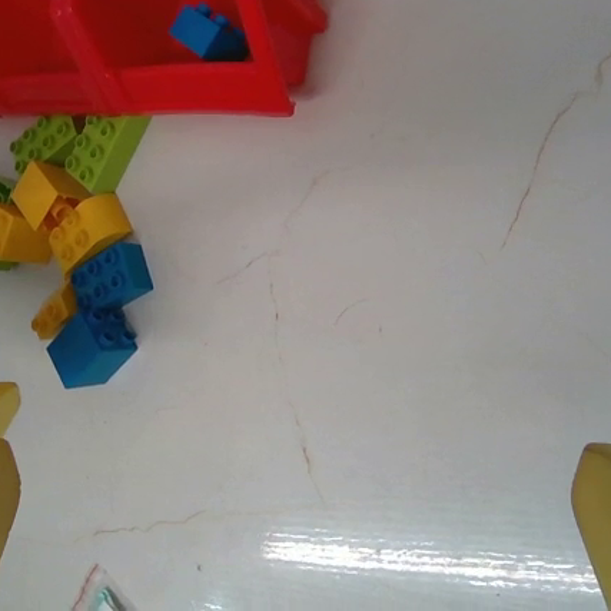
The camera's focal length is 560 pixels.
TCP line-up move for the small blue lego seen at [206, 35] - 4.8 cm left, 4.8 cm up
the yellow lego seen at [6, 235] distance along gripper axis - 27.1 cm
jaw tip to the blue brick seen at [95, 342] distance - 26.6 cm
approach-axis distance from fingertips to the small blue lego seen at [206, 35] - 25.9 cm
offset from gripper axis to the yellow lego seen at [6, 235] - 19.1 cm left, 7.6 cm down
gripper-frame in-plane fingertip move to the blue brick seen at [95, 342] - 11.8 cm left, 11.7 cm down
